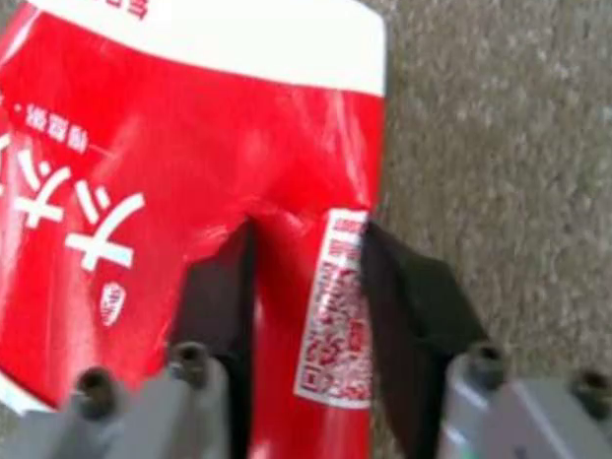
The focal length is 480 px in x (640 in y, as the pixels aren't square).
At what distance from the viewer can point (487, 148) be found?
137 mm

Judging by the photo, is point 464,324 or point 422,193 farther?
point 422,193

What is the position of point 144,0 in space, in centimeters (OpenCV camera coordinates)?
(-4.5, -4.7, 13.1)

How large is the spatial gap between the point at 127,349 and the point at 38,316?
0.081 feet

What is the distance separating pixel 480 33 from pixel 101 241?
11.3 centimetres

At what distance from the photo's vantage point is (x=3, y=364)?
11.5cm

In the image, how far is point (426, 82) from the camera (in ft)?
0.464

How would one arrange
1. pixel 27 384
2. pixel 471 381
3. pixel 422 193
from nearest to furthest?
pixel 471 381 → pixel 27 384 → pixel 422 193

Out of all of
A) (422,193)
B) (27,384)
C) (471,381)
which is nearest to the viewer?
(471,381)

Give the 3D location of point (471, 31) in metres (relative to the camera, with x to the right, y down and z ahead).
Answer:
(0.047, -0.042, 0.143)

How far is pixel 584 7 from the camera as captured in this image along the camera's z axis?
0.462 feet

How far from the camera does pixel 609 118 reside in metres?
0.135

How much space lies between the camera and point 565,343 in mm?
127

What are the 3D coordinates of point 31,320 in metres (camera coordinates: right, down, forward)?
(-0.071, 0.018, 0.117)

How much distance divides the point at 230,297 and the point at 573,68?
107 mm

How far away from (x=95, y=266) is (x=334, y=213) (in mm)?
62

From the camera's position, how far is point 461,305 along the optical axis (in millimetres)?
95

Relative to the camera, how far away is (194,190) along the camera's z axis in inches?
4.82

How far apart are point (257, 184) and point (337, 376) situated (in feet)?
0.134

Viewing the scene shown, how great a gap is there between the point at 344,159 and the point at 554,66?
0.065 meters

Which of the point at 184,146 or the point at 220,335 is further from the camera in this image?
the point at 184,146

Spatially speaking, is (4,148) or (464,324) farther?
(4,148)

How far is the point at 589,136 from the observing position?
13.5 centimetres
